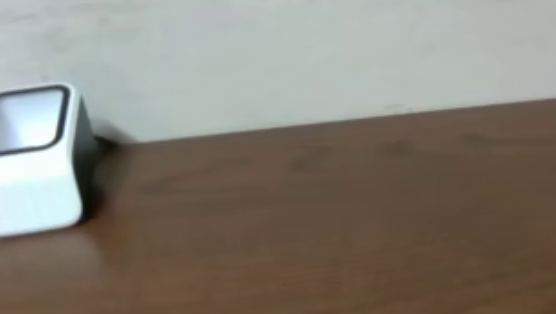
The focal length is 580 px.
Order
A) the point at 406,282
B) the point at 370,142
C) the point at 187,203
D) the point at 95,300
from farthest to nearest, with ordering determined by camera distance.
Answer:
the point at 370,142, the point at 187,203, the point at 95,300, the point at 406,282

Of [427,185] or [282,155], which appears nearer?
[427,185]

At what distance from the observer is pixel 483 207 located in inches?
17.16

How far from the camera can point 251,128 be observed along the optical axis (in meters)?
0.62

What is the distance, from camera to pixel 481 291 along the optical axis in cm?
35.2

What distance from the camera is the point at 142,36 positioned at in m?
0.58

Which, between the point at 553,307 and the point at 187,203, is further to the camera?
the point at 187,203

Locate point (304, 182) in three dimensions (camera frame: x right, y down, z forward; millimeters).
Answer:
(24, 23, 512)

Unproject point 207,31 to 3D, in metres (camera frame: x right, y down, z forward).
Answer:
(-0.065, -0.118, 0.574)

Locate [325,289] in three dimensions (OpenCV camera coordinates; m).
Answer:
(0.032, 0.087, 0.376)

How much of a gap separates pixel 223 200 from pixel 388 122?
202mm

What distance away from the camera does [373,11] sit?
22.14 inches

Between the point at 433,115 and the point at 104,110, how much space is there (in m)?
0.34

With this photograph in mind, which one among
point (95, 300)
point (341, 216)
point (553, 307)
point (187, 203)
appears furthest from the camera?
point (187, 203)

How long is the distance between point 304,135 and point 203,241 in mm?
194

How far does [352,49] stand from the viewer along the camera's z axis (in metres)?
0.58

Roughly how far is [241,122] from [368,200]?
19.5cm

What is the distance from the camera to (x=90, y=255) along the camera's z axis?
451mm

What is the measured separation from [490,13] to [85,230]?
1.377ft

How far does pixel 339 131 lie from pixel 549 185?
0.22 m

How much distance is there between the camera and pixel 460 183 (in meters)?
0.47

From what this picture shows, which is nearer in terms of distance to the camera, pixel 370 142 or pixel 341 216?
pixel 341 216

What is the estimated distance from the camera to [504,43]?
1.879 ft
